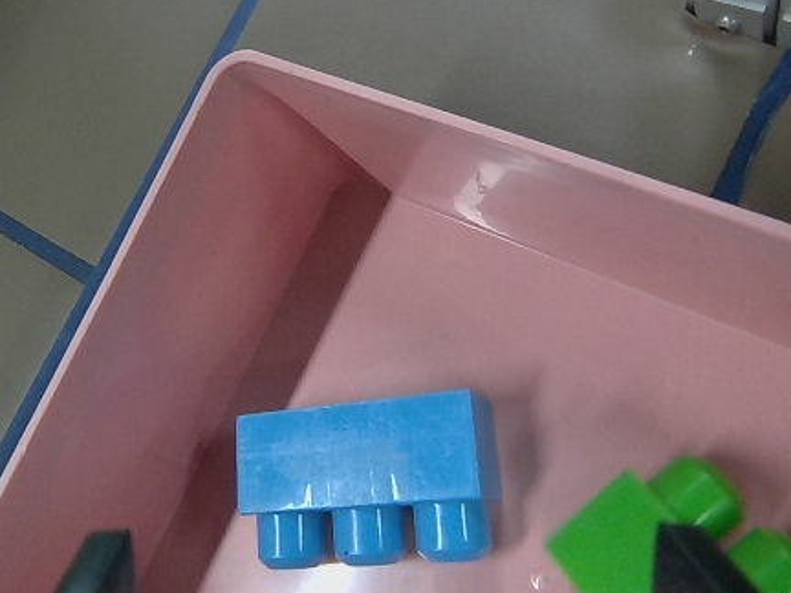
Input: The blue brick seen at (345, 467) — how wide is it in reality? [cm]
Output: 5.8 centimeters.
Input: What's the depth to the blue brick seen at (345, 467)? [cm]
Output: 31.6 centimeters.
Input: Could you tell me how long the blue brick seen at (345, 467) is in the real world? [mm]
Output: 98 millimeters.
